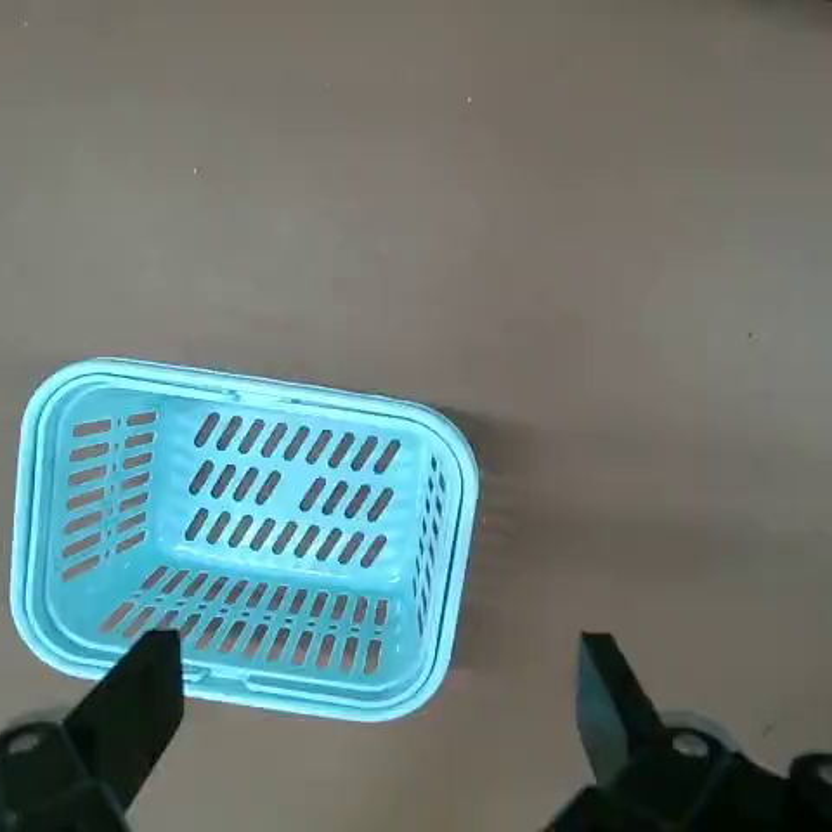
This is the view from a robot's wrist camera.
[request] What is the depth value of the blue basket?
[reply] Approx. 25.7 in.
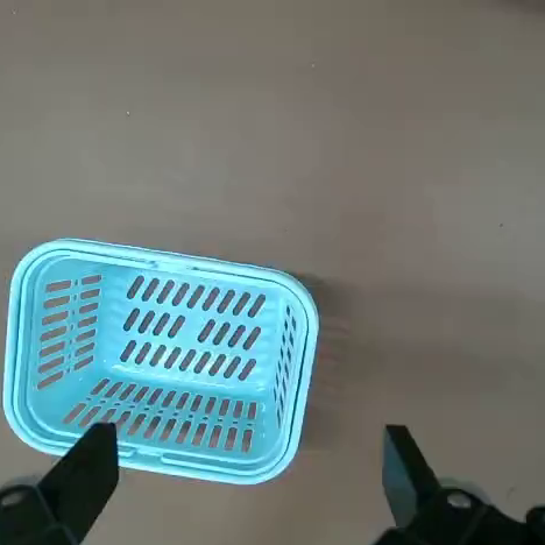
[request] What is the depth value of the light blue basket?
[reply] Approx. 25.6 in.
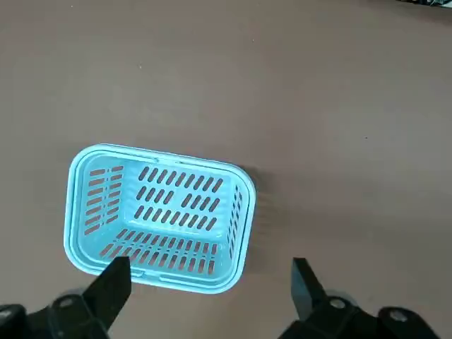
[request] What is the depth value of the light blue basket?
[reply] Approx. 25.6 in.
